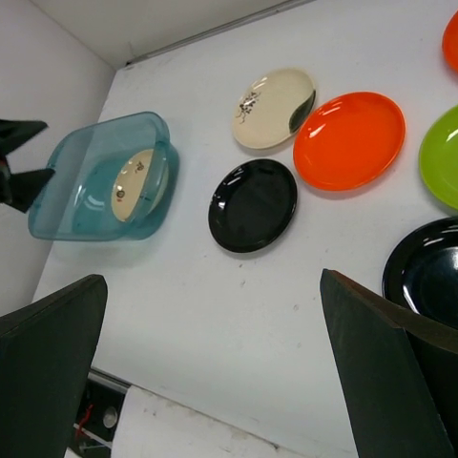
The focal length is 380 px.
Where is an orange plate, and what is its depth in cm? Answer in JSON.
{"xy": [348, 142], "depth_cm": 51.3}
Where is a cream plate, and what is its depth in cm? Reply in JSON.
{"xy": [276, 105], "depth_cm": 61.6}
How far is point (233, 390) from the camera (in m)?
0.485
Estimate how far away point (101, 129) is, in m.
0.788
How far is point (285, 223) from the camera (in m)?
0.512
